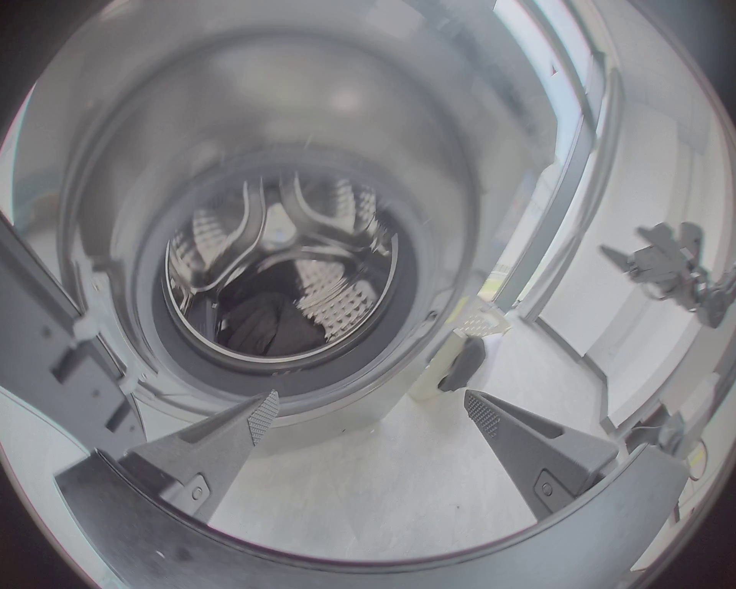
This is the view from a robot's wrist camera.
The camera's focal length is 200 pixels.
Q1. Looking at this photo, what's the depth of the spot at (209, 394)? A rough figure will do.
A1. ~18 cm.

Q2. Could you work out the distance between the spot at (456, 451) and the spot at (429, 188)? A rough figure will do.
A2. ~93 cm.

Q3. is the camera less than 100 cm away from the spot at (528, 300)
Return a boolean.
A3. False

